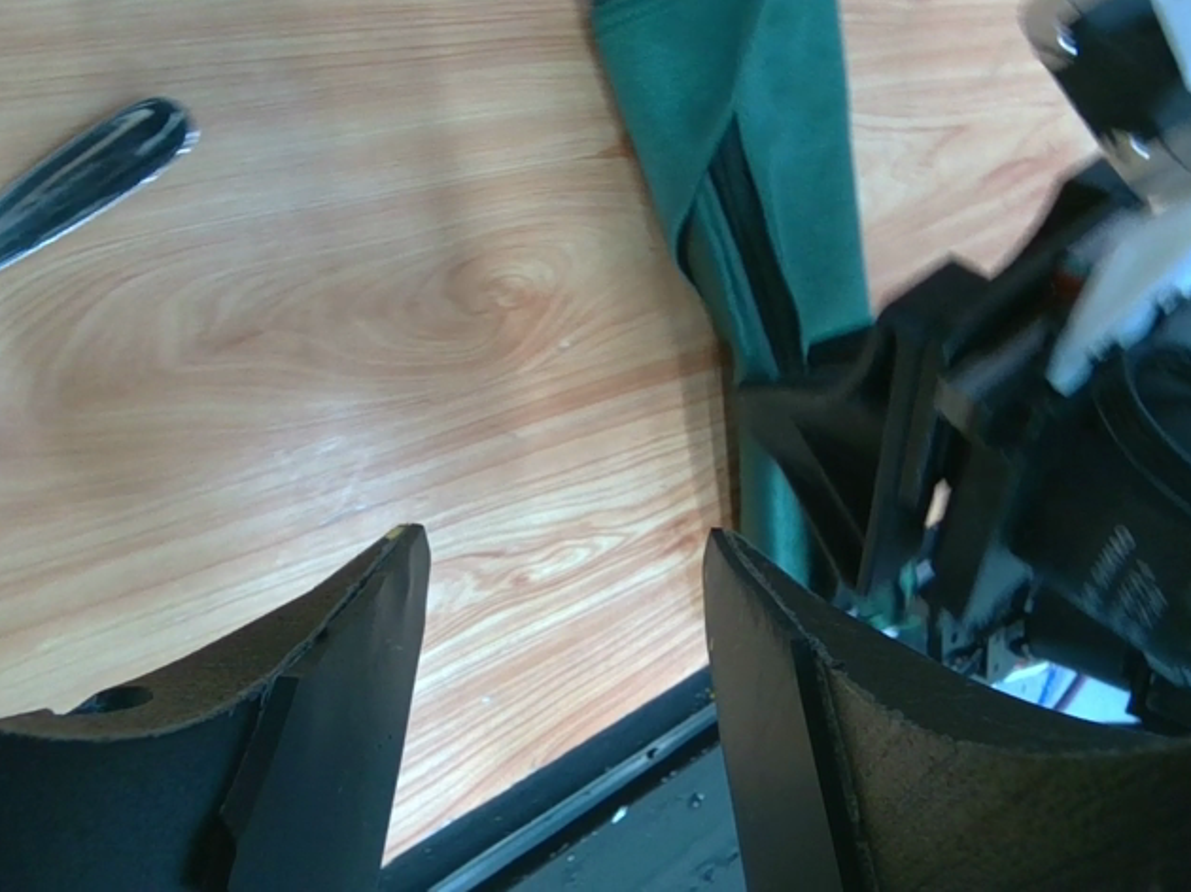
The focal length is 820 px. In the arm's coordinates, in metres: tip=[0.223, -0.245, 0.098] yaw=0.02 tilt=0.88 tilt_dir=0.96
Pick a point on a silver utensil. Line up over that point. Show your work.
Silver utensil: pixel (112, 159)
Spot straight below the gripper: (364, 451)
Offset right in the picture: about -0.057 m
Offset up in the picture: about 0.071 m
Picture right, in the arm's axes = (cos(yaw), sin(yaw)) = (cos(0.02), sin(0.02)) = (1.000, 0.020)
Picture up, in the arm's axes = (-sin(yaw), cos(yaw)) = (-0.020, 1.000)
Move = offset right * picture right + offset up * picture up = -0.057 * (1.000, 0.020) + 0.071 * (-0.020, 1.000) = (-0.058, 0.070) m
Target = tip + move = (0.223, -0.245) + (-0.058, 0.070) = (0.165, -0.175) m
Length of the move = sqrt((-0.058)^2 + 0.070^2) = 0.091 m
Lined up already (within 0.02 m)? 0.091 >= 0.02, so no
